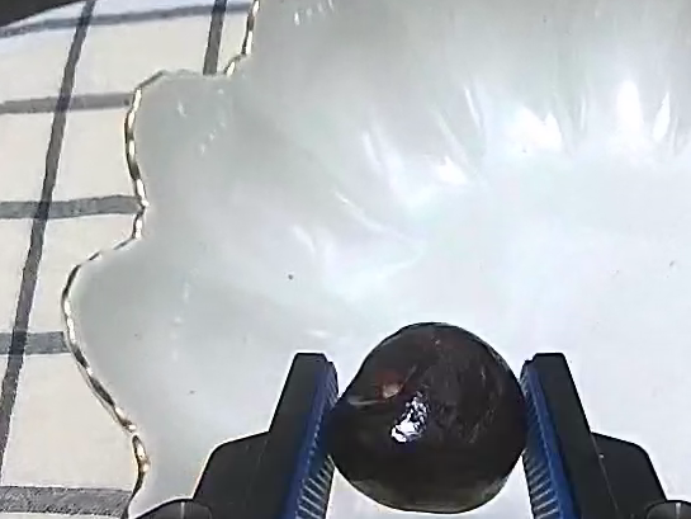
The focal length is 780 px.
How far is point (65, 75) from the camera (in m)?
0.30
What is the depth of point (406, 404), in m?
0.11
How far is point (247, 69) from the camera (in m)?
0.22
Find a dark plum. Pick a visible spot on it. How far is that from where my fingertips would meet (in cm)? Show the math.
Where the fingertips would meet: pixel (427, 384), depth ~ 13.1 cm
Dark plum: pixel (425, 429), depth ~ 10.5 cm
Ahead = object depth - fingertip depth = 10.5 - 13.1 = -2.6 cm
Right of the fingertips ~ 0.0 cm
Down from the fingertips ~ 0.0 cm
Total distance = sqrt(ahead**2 + right**2 + down**2) = sqrt((-2.6)**2 + 0.0**2 + 0.0**2) = 2.6 cm
